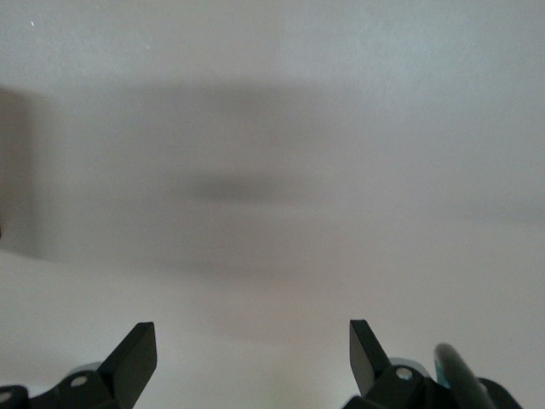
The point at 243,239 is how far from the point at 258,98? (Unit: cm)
around 18.5 cm
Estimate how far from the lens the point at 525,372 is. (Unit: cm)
around 46.5 cm
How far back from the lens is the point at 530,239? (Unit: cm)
around 39.6 cm
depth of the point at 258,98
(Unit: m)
around 0.381 m
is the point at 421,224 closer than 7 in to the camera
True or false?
false
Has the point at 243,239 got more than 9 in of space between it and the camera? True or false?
true
